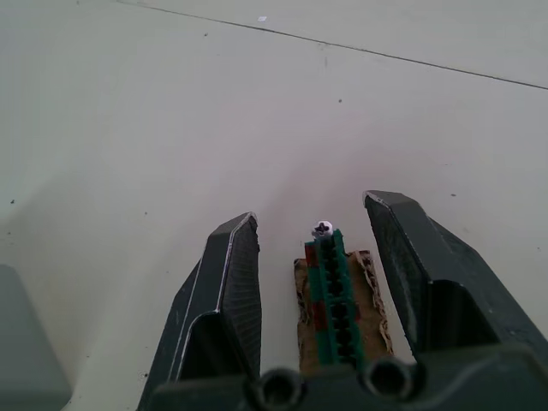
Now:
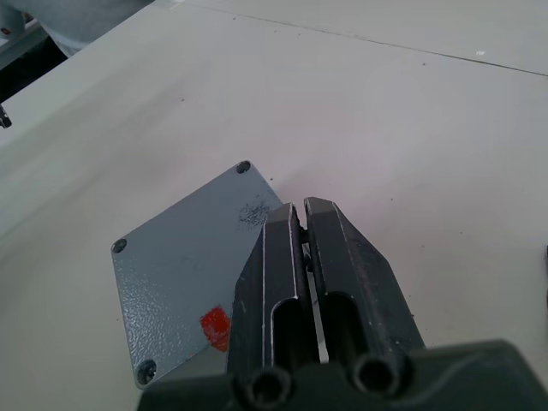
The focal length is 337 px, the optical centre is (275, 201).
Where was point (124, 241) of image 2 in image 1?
out of view
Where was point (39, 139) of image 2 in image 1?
out of view
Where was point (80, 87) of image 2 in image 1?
out of view
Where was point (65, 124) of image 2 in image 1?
out of view
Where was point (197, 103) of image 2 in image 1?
out of view
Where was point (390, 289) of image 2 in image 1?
on the gripper
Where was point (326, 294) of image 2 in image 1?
on the gripper
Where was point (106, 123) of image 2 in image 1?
out of view
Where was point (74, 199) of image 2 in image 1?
out of view
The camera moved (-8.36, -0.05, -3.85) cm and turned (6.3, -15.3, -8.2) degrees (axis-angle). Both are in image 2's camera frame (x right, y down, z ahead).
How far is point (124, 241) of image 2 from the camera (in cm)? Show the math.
In image 1: out of view, so can't triangulate
Depth by eye ≈ 13.9 cm
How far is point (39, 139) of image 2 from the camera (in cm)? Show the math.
In image 1: out of view, so can't triangulate
Depth by eye ≈ 34.3 cm
